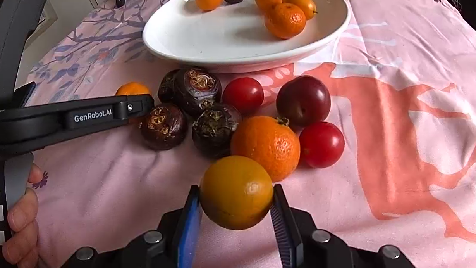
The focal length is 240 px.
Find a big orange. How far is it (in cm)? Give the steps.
Pixel: (266, 145)
Endpoints: (239, 125), (298, 164)
Apparent size = sqrt((298 - 239)^2 + (164 - 125)^2) = 71 px
Real size: about 4.2 cm
Distance from the camera = focal length * real size / apparent size = 240 * 4.2 / 71 = 14.2 cm
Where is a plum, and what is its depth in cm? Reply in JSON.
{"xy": [303, 100], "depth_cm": 15.8}
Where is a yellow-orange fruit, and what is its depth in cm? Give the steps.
Pixel: (237, 184)
Endpoints: (203, 176), (269, 209)
Apparent size = sqrt((269 - 203)^2 + (209 - 176)^2) = 74 px
Real size: about 3.4 cm
Distance from the camera = focal length * real size / apparent size = 240 * 3.4 / 74 = 11.0 cm
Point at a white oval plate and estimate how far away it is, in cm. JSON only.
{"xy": [222, 44], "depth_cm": 25.8}
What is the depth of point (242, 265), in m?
0.12
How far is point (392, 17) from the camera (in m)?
0.26
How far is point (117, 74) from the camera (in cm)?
27.4
